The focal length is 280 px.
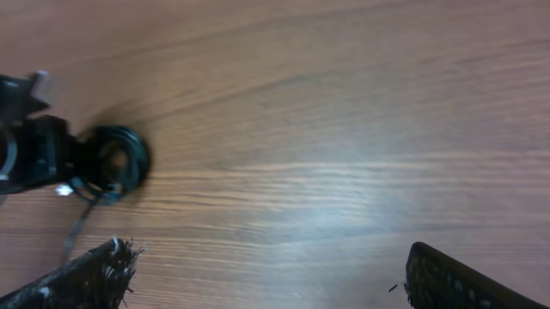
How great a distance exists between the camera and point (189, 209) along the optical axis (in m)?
0.348

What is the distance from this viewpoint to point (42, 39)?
21.10 inches

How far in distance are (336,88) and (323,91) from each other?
0.052 ft

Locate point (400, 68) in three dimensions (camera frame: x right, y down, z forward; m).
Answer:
(0.151, -0.101, 0.329)

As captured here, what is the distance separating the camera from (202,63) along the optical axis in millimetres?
411

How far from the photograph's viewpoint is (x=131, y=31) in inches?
18.71

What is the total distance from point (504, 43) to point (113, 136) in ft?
1.636

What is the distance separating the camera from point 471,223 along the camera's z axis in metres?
0.265

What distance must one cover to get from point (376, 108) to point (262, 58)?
0.168 m

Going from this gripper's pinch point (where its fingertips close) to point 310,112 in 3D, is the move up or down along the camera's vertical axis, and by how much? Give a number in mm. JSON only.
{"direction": "up", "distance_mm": 84}

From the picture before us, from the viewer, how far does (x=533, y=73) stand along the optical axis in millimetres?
289

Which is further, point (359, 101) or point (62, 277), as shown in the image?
point (359, 101)

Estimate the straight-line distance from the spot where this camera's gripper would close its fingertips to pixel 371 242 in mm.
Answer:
221

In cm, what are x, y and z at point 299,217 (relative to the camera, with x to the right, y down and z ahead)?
(3.0, 7.1, 30.9)

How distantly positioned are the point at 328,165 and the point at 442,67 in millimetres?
172

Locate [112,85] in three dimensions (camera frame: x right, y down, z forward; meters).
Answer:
(-0.259, -0.110, 0.448)

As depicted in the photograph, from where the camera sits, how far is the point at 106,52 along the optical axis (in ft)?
1.558

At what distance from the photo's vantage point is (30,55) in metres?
0.532

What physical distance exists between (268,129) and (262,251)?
0.145 metres

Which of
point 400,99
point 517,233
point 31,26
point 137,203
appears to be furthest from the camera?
point 31,26

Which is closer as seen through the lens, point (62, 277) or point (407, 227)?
point (62, 277)

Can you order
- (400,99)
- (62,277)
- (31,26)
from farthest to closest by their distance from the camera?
(31,26)
(400,99)
(62,277)

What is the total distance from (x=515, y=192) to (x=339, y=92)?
0.203 m

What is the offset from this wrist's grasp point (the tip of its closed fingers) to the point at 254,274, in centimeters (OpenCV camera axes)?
(-1.9, 9.8, 21.0)

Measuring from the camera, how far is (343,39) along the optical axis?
0.361 metres

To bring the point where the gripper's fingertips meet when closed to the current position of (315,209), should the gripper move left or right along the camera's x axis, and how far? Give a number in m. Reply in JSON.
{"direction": "right", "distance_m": 0.048}

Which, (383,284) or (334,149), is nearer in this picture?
(383,284)
